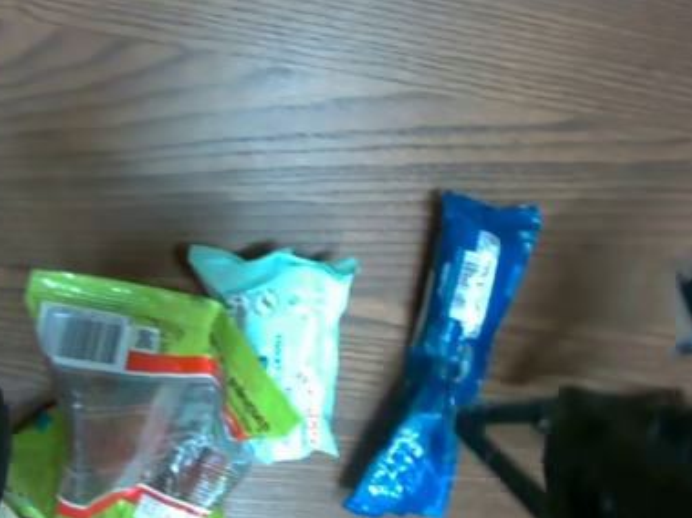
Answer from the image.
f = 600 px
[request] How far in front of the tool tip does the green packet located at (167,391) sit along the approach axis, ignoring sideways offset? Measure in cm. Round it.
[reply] Around 13 cm forward.
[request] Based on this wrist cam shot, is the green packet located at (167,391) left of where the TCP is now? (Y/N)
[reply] Y.
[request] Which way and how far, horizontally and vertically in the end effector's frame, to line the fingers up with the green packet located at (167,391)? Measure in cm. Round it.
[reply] Move 4 cm left and 11 cm down.
